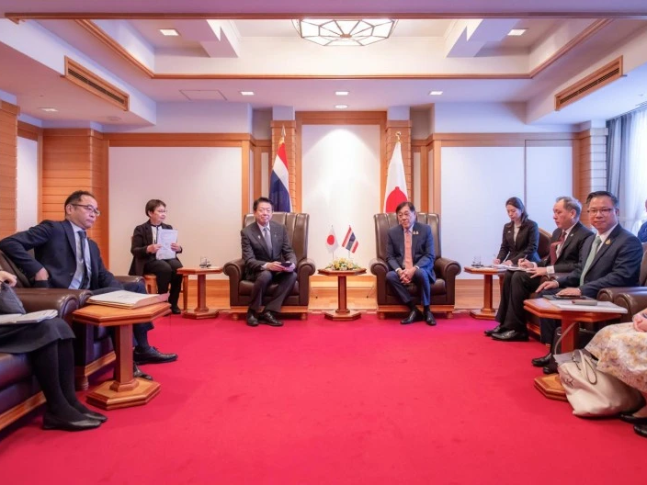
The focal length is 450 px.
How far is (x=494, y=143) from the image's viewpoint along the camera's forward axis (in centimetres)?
675

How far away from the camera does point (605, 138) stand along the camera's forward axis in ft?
21.0

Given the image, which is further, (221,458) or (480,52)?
(480,52)

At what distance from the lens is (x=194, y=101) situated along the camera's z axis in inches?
269

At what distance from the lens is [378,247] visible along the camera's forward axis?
5274mm

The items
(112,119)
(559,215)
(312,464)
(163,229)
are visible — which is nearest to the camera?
(312,464)

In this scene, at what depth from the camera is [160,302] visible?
2790mm

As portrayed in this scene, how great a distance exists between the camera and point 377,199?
23.8ft

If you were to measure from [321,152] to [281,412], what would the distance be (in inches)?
213

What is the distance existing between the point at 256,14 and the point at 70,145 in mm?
4749

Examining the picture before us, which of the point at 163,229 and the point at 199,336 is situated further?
the point at 163,229

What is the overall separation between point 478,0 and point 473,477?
3018 mm

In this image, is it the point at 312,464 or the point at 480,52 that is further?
the point at 480,52

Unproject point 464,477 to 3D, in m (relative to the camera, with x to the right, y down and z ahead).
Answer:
(0.56, 0.93, 1.78)

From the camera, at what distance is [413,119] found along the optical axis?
730 cm

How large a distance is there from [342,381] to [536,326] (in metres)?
2.05

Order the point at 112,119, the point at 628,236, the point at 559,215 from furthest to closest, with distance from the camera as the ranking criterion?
the point at 112,119
the point at 559,215
the point at 628,236

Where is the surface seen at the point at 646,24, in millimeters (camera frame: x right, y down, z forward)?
(2922, -1974, 3997)

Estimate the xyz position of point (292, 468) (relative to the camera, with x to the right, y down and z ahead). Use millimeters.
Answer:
(-126, 936, 1866)

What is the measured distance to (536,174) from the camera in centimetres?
676

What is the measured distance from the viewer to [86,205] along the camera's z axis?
10.1 feet

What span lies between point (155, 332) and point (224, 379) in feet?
5.50

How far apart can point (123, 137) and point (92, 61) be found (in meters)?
1.95
